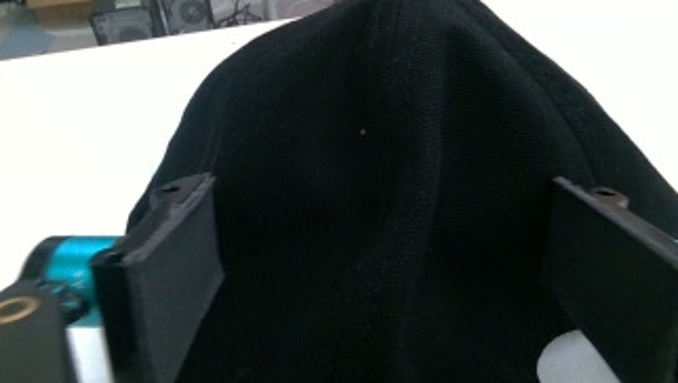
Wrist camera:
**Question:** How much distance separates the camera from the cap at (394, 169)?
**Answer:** From the viewpoint of this photo, the cap at (394, 169) is 0.096 metres away.

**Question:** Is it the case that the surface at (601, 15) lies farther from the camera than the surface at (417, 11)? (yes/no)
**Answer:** yes

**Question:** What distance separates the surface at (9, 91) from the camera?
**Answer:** The depth of the surface at (9, 91) is 0.309 metres.

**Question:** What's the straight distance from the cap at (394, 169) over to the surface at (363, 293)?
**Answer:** The actual distance between the cap at (394, 169) and the surface at (363, 293) is close to 0.027 metres.

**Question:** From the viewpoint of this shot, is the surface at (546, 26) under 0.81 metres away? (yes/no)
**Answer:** yes

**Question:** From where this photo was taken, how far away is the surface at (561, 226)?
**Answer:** The distance from the camera to the surface at (561, 226) is 0.091 metres.

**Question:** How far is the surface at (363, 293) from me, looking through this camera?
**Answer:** The surface at (363, 293) has a depth from the camera of 0.087 metres.

